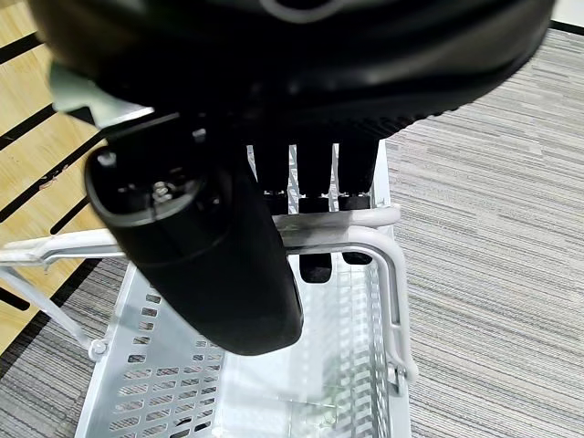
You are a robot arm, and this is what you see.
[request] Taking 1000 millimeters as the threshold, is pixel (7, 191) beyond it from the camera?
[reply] No
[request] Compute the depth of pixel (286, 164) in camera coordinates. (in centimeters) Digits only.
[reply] 11.4
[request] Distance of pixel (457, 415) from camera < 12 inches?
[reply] No
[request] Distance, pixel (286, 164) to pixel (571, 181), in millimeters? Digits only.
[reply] 1263
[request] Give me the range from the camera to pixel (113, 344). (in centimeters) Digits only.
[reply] 24.4
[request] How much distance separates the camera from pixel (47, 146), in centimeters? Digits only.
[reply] 46.1
